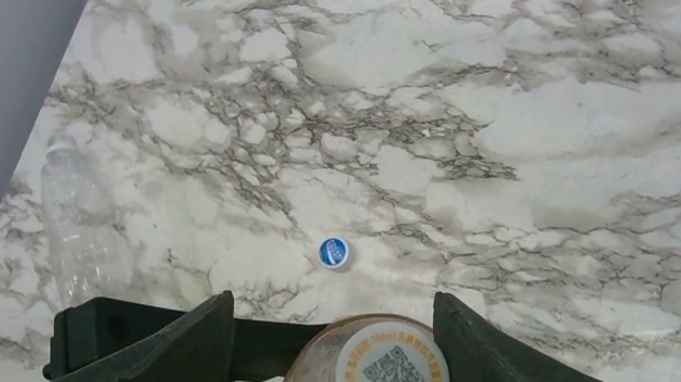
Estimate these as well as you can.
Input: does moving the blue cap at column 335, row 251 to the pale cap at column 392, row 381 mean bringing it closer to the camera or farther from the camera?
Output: Closer
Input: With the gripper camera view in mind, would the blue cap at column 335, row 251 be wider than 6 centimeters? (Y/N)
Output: N
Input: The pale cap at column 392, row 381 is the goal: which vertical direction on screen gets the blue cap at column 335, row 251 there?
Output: Down
